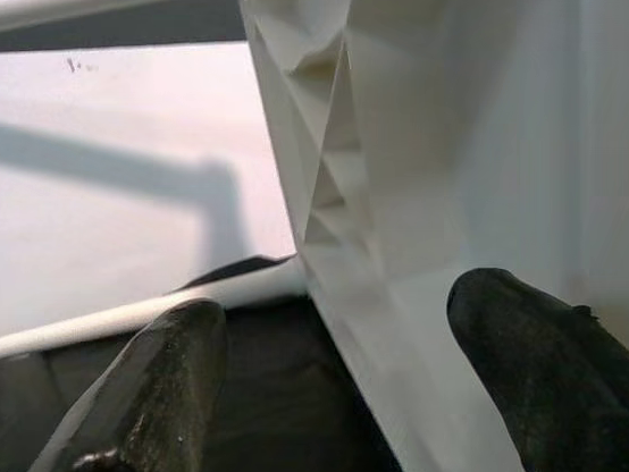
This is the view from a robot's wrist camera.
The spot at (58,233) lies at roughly 476 millimetres from the camera.
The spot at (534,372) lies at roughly 75 millimetres from the camera.
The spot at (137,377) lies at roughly 65 millimetres from the camera.
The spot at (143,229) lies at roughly 516 millimetres from the camera.
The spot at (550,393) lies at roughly 70 millimetres from the camera.
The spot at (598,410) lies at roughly 61 millimetres from the camera.
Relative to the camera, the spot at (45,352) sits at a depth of 482 millimetres.
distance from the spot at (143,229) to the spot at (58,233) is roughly 86 millimetres
